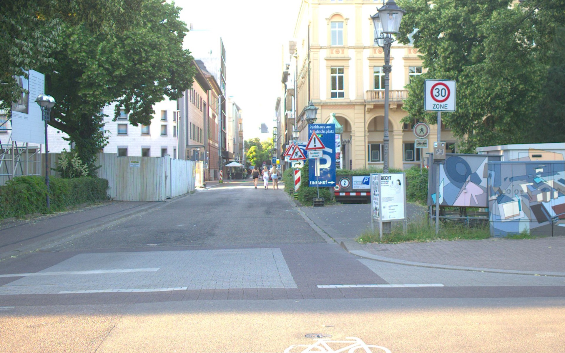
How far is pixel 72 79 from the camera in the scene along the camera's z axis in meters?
45.4

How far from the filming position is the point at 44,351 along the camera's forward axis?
7583 mm

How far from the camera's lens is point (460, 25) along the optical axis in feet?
171

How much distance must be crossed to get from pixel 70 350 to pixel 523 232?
1249 cm

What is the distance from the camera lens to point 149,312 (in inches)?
374

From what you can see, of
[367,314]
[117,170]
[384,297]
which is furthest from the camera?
[117,170]

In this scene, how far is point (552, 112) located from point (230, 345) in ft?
177

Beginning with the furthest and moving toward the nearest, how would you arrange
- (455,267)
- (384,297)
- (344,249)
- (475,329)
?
(344,249) → (455,267) → (384,297) → (475,329)

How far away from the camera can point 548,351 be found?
296 inches

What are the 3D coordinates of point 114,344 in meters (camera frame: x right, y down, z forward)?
(-1.30, 1.33, 7.89)

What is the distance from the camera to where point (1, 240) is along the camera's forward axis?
19.9 metres

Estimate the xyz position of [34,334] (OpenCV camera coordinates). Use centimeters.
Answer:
(-203, 132, 829)

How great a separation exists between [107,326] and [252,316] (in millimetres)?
1336

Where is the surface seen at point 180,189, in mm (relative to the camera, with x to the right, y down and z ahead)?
(-5134, 860, 51693)

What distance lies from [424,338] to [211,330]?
1.78 m

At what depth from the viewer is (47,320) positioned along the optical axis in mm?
9132

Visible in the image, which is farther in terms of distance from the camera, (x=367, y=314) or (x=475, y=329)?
(x=367, y=314)

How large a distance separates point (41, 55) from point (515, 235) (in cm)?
1525

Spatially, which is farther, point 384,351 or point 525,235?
point 525,235

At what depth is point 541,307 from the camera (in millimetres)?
9786

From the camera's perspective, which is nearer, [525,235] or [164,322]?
[164,322]

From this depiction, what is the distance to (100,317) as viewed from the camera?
30.2 ft

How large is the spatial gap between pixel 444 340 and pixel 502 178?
36.2 ft
